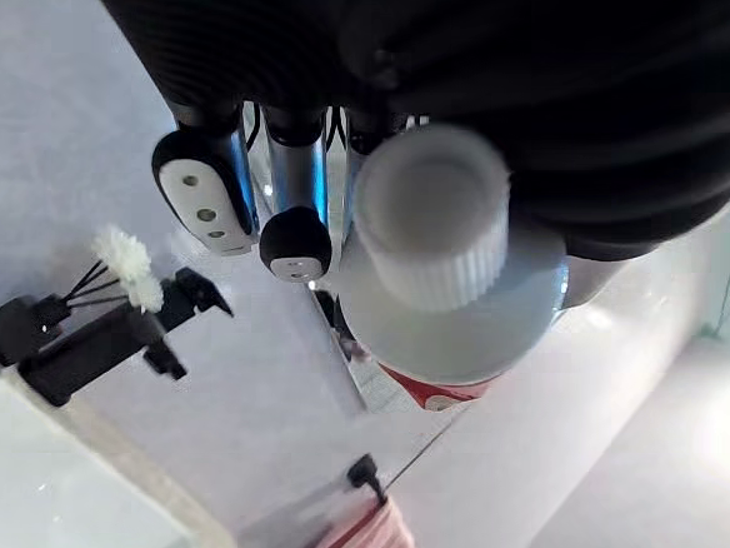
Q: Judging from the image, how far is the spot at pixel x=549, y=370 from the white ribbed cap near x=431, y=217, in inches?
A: 42.9 in
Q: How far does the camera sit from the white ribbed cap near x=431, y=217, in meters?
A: 0.057 m
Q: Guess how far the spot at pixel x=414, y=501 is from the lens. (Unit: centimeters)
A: 82.5 cm
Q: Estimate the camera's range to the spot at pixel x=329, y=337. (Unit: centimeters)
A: 58.3 cm
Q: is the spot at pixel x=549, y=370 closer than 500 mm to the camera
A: no
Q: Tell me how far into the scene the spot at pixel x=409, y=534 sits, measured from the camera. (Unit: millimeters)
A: 767 mm
